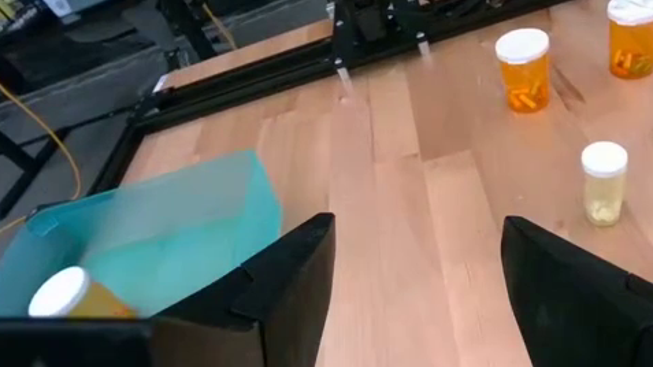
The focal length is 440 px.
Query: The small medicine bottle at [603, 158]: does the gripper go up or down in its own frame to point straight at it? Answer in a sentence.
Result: It's down.
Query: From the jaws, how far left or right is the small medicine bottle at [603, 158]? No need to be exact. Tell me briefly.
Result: Should be 131mm right.
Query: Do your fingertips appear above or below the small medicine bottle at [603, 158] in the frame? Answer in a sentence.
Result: In the frame, the fingertips are below the small medicine bottle at [603, 158].
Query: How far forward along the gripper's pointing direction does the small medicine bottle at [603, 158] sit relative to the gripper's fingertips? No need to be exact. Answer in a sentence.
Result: I'd say 170mm.
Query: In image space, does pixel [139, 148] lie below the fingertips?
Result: No.
